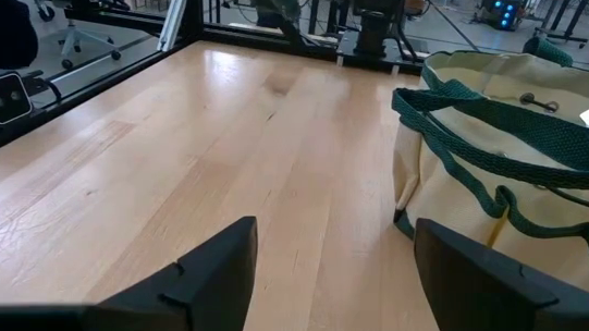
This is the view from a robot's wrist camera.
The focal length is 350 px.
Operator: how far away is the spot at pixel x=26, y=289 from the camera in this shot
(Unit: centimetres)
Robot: 22.1 cm from the camera.
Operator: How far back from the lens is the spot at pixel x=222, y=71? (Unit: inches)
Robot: Roughly 22.8 in.
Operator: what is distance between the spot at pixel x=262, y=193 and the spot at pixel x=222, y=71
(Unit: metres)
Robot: It comes to 0.323 m.
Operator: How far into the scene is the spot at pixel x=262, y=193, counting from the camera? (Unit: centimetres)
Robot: 32.4 cm, roughly.
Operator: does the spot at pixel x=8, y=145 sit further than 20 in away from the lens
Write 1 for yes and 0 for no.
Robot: 0
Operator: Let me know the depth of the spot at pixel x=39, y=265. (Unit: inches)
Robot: The depth is 9.3 in.
